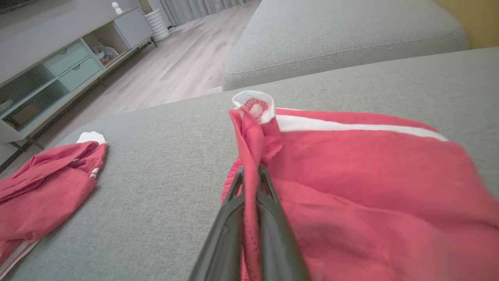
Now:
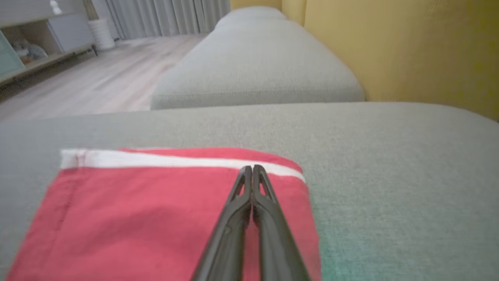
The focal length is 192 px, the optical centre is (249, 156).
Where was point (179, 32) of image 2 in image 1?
[225, 6]
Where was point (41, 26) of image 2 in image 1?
[109, 28]
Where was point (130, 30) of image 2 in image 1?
[179, 15]
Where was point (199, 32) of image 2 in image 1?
[245, 1]
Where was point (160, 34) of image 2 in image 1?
[206, 13]
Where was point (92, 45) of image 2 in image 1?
[151, 37]
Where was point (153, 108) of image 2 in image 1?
[225, 89]
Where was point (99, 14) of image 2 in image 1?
[152, 5]
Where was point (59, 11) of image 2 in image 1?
[120, 11]
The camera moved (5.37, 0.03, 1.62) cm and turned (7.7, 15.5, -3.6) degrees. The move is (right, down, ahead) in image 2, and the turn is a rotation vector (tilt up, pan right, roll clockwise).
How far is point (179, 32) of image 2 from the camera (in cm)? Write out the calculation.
Match in image 1: (225, 6)
Lens distortion: small
Without the rotation = (225, 6) rotated by (-7.7, -15.5, 3.6) degrees = (183, 33)
Parallax in x = 183 − 179 = 4 px, too small to triangulate
Depth ≈ 305.0 cm
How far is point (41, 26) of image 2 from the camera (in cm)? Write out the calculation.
Match in image 1: (109, 28)
Lens distortion: too large to triangulate
Depth ≈ 171.7 cm
